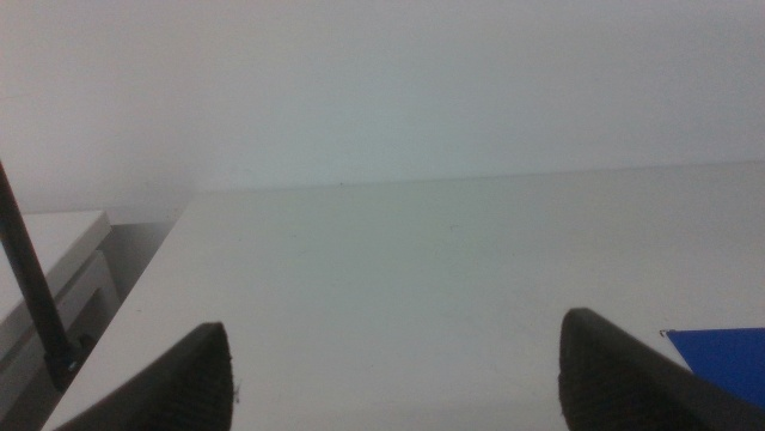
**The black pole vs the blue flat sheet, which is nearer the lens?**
the blue flat sheet

